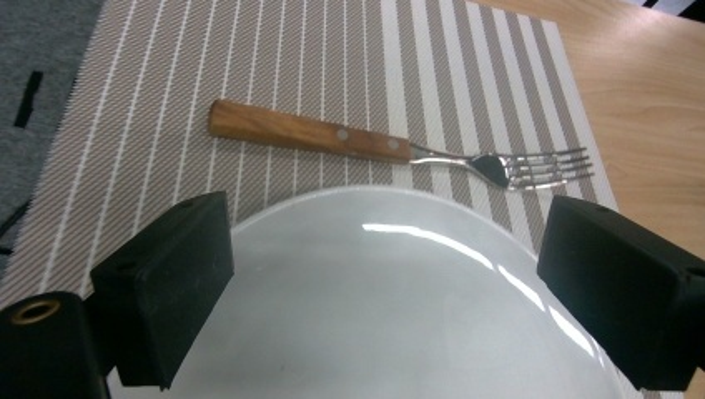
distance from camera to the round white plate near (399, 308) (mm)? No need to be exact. It's roughly 158 millimetres from the lens.
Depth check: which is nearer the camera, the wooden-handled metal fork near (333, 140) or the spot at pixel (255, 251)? The spot at pixel (255, 251) sits closer.
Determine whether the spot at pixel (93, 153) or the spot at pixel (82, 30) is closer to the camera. Closer: the spot at pixel (93, 153)
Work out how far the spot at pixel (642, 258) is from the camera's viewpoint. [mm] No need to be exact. About 68 millimetres from the camera.
